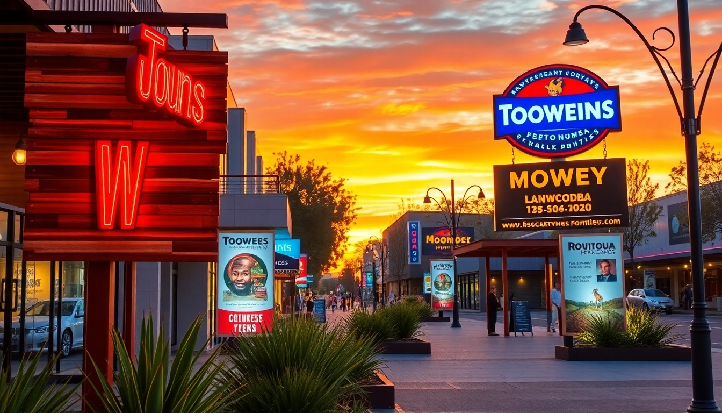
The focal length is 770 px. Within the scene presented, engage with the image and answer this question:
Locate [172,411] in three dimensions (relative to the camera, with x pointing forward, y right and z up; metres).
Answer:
(5.52, -1.34, -1.46)

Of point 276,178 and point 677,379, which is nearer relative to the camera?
point 677,379

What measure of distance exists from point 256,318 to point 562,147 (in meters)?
9.93

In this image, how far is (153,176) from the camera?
8.08m

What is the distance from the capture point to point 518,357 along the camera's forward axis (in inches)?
763

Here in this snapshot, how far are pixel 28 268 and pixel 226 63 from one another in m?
7.28

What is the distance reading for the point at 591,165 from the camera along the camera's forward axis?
21.5m

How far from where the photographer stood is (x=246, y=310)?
18.0 meters

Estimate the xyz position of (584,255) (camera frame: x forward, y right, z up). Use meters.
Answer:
(19.95, 5.78, -1.27)

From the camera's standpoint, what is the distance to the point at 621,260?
1952 cm

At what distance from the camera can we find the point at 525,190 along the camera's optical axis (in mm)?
21797

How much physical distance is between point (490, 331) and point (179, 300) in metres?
12.1

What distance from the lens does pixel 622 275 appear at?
19.5 m

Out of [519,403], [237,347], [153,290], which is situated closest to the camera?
[237,347]

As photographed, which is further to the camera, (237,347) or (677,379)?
(677,379)

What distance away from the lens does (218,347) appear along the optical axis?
6.74 m

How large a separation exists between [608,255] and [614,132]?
12.8ft

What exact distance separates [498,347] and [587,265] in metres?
4.47

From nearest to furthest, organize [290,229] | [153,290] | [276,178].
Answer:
[153,290] → [276,178] → [290,229]

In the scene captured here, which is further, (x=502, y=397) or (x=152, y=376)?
(x=502, y=397)

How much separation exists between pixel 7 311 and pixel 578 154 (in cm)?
1607

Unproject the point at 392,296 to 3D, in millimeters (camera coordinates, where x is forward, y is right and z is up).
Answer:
(52531, 2137, -6118)

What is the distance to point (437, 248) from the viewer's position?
197 ft
